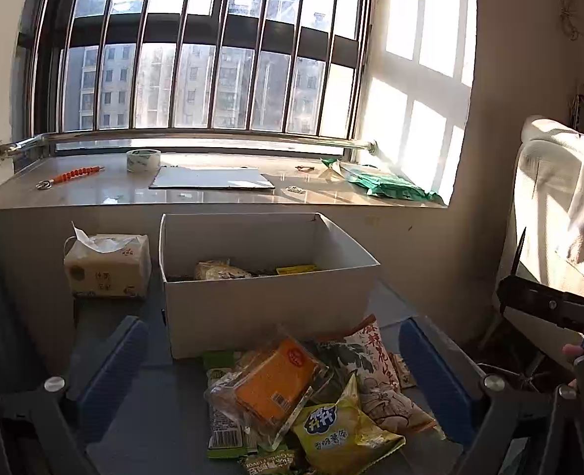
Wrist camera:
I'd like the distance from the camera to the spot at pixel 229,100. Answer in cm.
89.5 cm or so.

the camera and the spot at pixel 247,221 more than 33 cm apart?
Yes.

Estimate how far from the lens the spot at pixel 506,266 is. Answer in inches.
The depth is 30.1 in.

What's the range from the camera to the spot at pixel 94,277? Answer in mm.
Approximately 392 mm.

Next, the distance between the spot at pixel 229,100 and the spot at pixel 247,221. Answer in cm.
Somewhere around 57.0 cm.

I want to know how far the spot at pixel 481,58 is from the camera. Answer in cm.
I'd say 62.3 cm.

